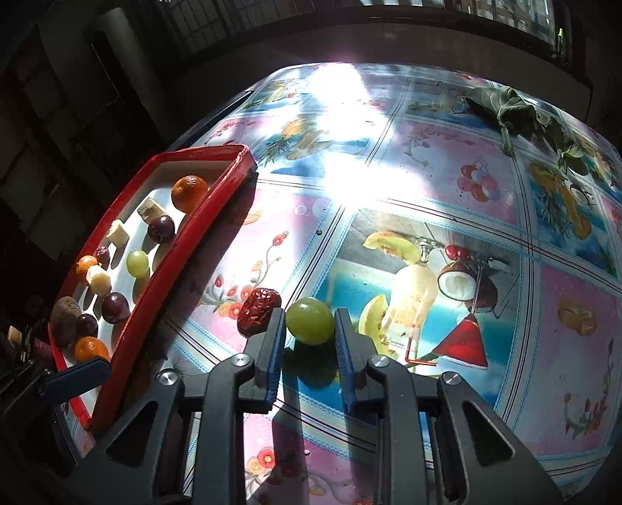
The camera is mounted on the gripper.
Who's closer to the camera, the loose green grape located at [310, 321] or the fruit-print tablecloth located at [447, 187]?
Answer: the loose green grape
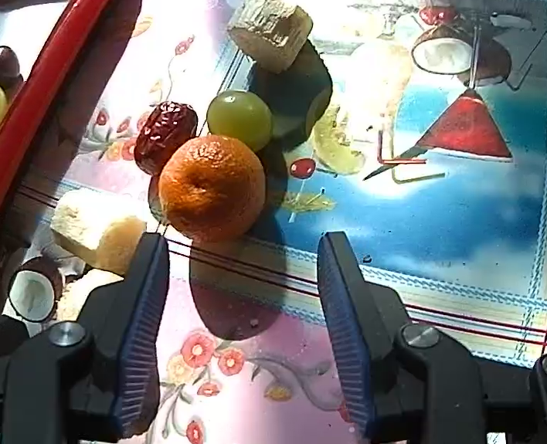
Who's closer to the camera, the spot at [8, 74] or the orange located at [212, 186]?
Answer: the orange located at [212, 186]
